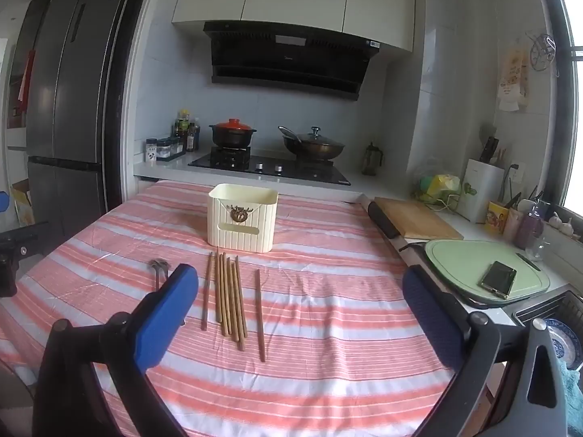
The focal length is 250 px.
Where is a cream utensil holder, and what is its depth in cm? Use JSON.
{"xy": [242, 214], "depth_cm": 54.1}
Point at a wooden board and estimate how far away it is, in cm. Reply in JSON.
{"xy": [412, 217], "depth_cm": 73.2}
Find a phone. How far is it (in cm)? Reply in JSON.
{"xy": [497, 281], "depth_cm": 38.0}
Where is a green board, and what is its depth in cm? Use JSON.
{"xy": [463, 263], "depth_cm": 47.4}
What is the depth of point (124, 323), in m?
0.06
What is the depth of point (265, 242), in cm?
56.8
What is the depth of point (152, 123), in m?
1.05
